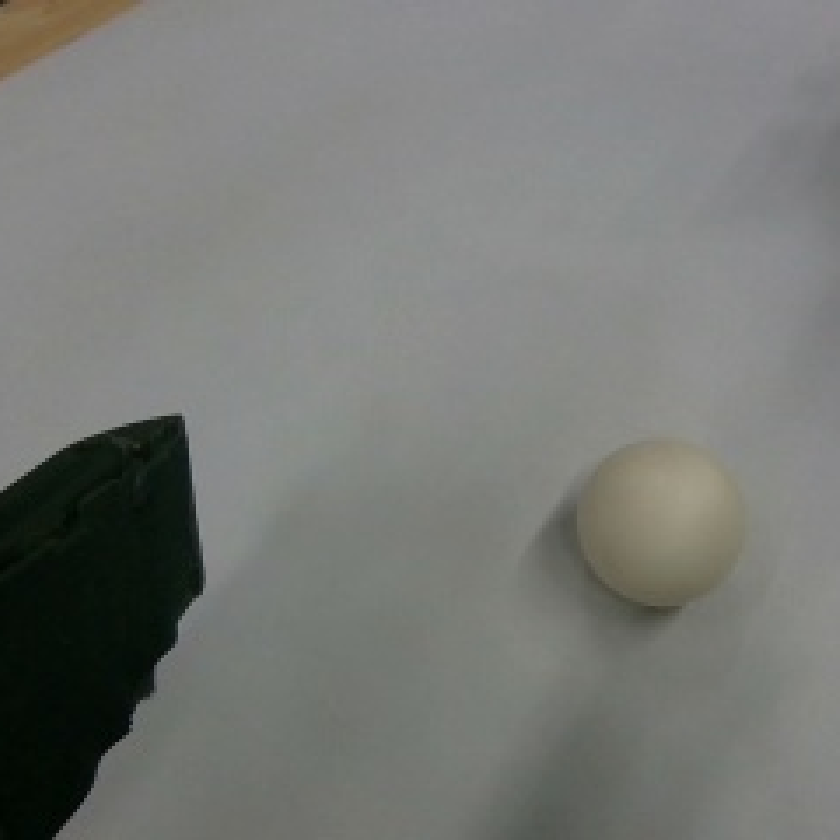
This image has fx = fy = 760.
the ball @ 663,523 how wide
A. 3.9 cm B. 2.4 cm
A
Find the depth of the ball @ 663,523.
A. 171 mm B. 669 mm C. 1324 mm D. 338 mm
A
